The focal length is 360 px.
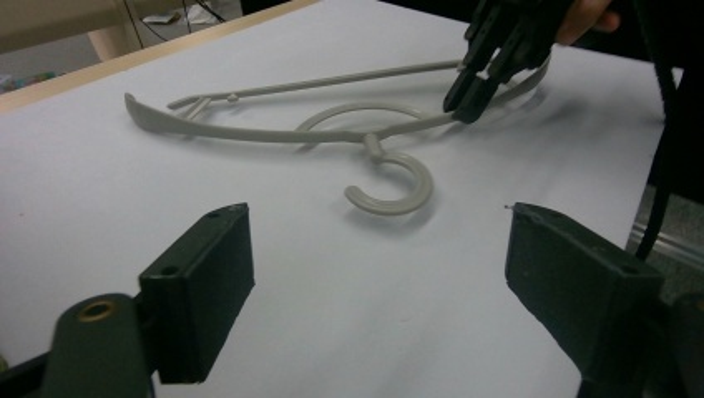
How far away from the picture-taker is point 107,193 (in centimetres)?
26.3

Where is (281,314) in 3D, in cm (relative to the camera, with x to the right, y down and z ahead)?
(-3.8, 6.4, 19.8)

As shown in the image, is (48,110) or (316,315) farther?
(48,110)

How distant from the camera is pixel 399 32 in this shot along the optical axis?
494 millimetres

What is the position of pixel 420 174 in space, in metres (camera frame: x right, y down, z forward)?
(0.053, -0.017, 0.269)

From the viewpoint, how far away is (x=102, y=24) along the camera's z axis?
1.373 metres

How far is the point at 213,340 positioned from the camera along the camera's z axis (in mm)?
75

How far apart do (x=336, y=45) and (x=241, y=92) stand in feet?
0.528

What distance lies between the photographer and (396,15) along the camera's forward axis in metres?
0.539

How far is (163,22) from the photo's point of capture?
207.4cm

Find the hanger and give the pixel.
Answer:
(249, 131)

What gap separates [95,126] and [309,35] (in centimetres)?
28.4

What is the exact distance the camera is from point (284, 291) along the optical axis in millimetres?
208

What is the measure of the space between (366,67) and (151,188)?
0.267 m

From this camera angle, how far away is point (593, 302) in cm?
7.1

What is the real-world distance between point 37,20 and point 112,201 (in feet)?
4.881

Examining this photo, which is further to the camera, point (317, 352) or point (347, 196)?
point (347, 196)

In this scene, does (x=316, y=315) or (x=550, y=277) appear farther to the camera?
(x=316, y=315)
